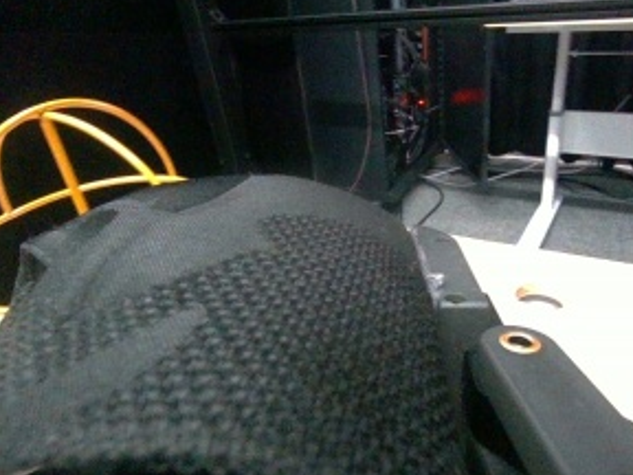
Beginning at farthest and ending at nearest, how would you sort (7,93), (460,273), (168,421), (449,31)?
(449,31) → (7,93) → (460,273) → (168,421)

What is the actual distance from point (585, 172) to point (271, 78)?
1333mm

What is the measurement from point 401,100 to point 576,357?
1.747 meters

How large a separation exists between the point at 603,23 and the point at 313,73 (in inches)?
35.27

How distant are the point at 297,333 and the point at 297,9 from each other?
5.363 ft

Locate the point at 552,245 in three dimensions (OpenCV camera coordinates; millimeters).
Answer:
(801, 26, 1550)

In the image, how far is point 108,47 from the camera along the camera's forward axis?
1304 millimetres

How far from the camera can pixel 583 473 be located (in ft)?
0.159

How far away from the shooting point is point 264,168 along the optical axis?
1.774m

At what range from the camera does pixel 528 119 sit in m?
1.965

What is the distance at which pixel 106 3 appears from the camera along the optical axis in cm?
128.2

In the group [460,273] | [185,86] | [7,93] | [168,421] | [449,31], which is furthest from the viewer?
[449,31]

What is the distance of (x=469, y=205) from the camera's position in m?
1.875

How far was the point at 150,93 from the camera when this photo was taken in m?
1.439

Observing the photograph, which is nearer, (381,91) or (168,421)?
(168,421)

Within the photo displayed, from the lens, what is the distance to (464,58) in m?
1.722

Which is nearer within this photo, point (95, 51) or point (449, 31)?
point (95, 51)

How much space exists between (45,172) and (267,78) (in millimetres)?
735

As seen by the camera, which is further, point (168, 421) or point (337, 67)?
point (337, 67)

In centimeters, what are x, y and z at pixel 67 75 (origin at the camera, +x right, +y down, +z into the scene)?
(-60.5, -39.4, 122.1)

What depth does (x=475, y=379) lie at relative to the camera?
2.89 inches

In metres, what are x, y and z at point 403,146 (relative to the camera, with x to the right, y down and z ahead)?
(0.363, -0.378, 1.961)

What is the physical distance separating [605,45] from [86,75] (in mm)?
1654
